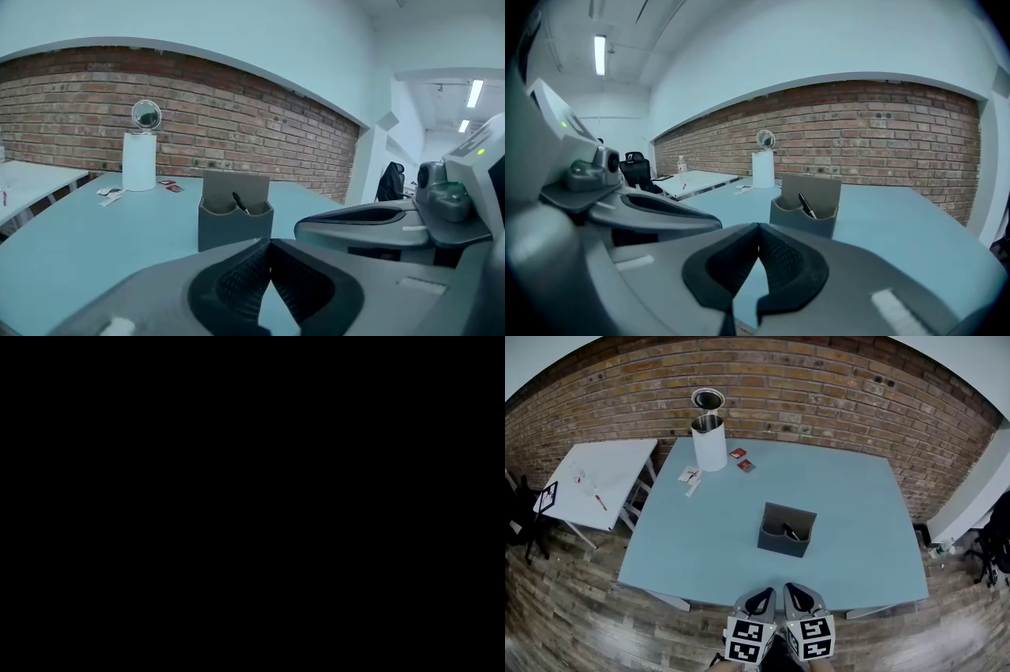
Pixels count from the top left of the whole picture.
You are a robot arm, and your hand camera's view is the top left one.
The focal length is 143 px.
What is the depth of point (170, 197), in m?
0.45
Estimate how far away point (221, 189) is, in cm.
30.6
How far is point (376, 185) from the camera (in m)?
1.46
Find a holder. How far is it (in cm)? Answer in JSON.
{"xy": [234, 218], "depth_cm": 27.3}
